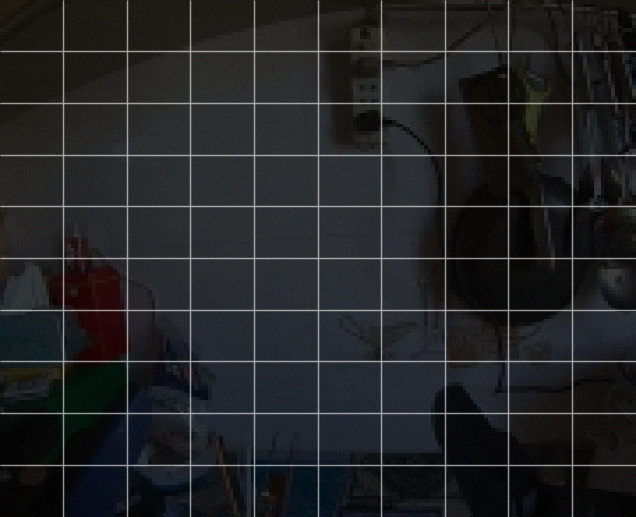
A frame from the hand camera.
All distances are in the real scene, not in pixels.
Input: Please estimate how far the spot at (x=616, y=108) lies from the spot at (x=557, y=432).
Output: 55.9 cm.
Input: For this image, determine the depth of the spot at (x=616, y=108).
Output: 45.3 cm.
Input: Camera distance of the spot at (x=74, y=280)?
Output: 71.4 cm.
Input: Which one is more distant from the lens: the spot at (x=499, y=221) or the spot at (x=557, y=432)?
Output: The spot at (x=557, y=432).
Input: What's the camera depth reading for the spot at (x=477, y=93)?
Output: 52.8 cm.
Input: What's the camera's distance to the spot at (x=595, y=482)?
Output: 48.6 cm.
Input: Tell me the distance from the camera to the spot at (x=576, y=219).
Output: 50.2 cm.
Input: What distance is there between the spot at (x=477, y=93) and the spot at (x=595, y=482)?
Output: 63.7 cm.
